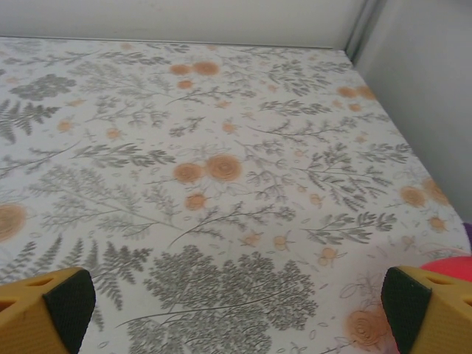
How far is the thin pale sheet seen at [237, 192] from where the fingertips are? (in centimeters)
Approximately 21.9 cm.
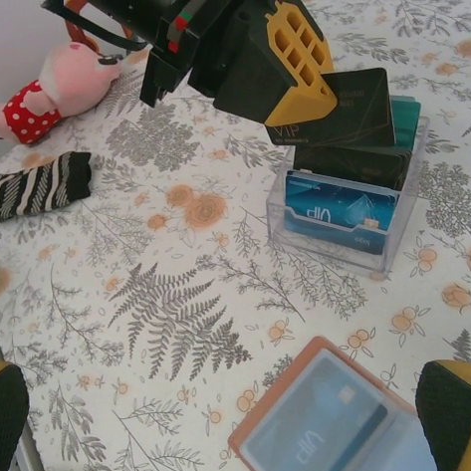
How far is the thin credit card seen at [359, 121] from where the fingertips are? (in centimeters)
Approximately 19.2 cm.
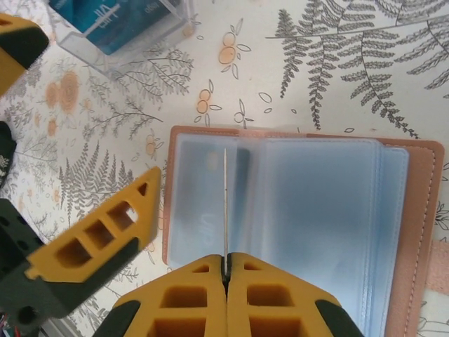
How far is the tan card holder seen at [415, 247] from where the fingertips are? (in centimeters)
Approximately 8.4 cm.
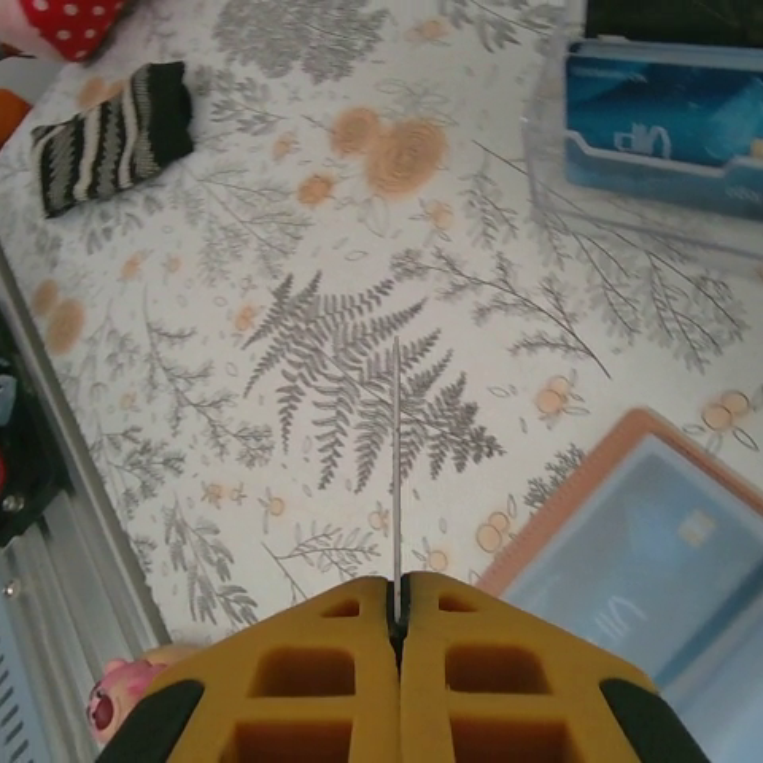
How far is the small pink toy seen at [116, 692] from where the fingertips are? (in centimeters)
Approximately 24.2 cm.
